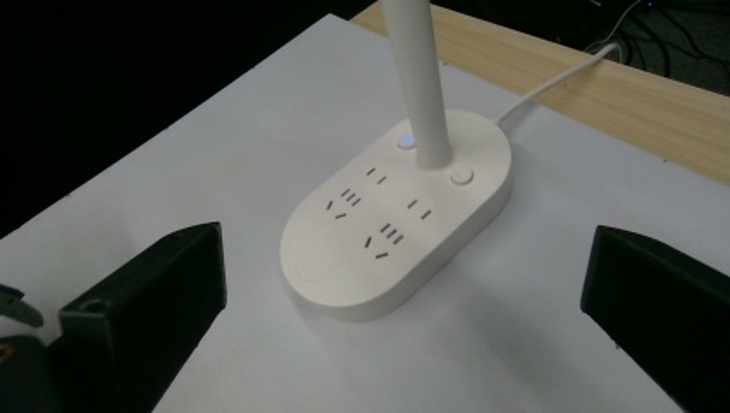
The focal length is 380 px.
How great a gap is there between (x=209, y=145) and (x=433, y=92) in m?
0.28

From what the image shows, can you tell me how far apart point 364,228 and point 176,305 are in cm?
17.7

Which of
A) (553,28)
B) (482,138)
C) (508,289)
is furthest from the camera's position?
(553,28)

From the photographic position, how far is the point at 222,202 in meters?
0.34

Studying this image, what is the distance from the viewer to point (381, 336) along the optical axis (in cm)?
23.3

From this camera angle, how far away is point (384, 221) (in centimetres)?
24.4

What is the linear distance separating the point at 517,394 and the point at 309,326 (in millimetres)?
131

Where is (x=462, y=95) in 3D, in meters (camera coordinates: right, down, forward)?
(0.087, -0.099, 0.334)

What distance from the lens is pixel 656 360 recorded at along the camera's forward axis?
0.242 feet

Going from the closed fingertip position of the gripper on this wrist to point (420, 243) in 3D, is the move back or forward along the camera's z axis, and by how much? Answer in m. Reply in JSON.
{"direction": "forward", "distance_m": 0.115}

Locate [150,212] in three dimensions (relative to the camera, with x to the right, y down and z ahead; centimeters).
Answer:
(-20.9, 0.6, 36.4)

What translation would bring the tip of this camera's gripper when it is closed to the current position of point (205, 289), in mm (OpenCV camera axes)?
(-44, 12, -29)

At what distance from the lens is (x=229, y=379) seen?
9.64 inches

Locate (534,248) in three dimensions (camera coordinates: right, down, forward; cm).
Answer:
(10.8, 2.7, 23.7)

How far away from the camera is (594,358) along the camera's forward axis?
19.4cm

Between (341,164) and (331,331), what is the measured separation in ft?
0.47

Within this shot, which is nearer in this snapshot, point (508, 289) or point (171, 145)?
point (508, 289)

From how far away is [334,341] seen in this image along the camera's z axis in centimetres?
23.9

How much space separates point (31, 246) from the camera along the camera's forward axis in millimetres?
384

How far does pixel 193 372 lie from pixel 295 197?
150 mm

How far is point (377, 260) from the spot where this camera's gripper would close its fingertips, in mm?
120

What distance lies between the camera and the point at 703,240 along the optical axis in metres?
0.21

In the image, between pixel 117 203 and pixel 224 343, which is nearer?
pixel 224 343

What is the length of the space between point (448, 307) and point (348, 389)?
7.7 cm

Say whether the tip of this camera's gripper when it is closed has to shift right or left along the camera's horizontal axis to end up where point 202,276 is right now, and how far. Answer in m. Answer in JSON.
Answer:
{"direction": "left", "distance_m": 0.044}

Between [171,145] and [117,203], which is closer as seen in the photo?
[117,203]

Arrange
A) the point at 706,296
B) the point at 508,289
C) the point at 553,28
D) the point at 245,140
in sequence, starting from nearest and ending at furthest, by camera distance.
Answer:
the point at 706,296
the point at 508,289
the point at 245,140
the point at 553,28
